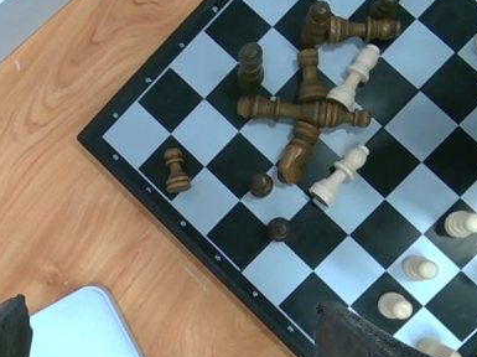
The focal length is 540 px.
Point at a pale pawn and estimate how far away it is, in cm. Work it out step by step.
Position in the image: (347, 165)
Edge pixels: (317, 199), (366, 148)
Span in pixels = √((366 − 317)² + (199 − 148)²) = 71 px
Actual span ≈ 4.3 cm
Depth = focal length × actual span / span in pixels = 540 × 4.3 / 71 = 32.7 cm
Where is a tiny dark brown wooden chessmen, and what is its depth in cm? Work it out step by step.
Position in the image: (180, 181)
Edge pixels: (177, 149), (179, 192)
Span in pixels = √((179 − 177)² + (192 − 149)²) = 43 px
Actual span ≈ 2.8 cm
Depth = focal length × actual span / span in pixels = 540 × 2.8 / 43 = 35.2 cm
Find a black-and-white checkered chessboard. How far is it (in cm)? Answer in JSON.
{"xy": [446, 94], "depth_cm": 33.0}
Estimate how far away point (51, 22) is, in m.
0.382
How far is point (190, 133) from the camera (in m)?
0.352
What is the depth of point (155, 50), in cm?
37.2
